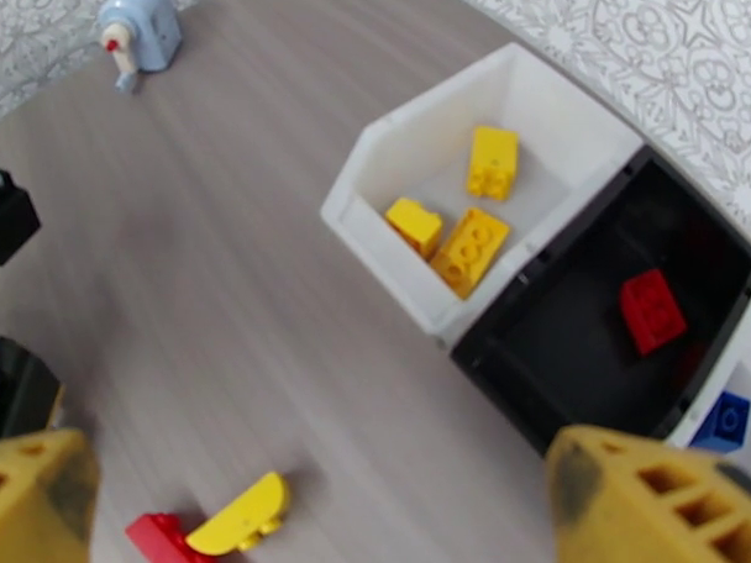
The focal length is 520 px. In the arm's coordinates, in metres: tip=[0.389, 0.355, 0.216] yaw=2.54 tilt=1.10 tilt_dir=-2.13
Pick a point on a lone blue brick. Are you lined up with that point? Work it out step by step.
Lone blue brick: pixel (724, 421)
Going straight down, the gripper lands at: (362, 510)
Gap right in the image ≈ 0.222 m
Gap up in the image ≈ 0.008 m
Image right, in the arm's axes = (cos(yaw), sin(yaw)) = (cos(2.54), sin(2.54)) = (-0.824, 0.566)
Image up, in the arm's axes = (-sin(yaw), cos(yaw)) = (-0.566, -0.824)
Move = gap right * image right + gap up * image up = 0.222 * (-0.824, 0.566) + 0.008 * (-0.566, -0.824) = (-0.187, 0.119) m
Target = tip + move = (0.389, 0.355) + (-0.187, 0.119) = (0.202, 0.474) m
Length of the move = sqrt((-0.187)^2 + 0.119^2) = 0.222 m
Lined up (within 0.02 m)? 0.222 >= 0.02, so no
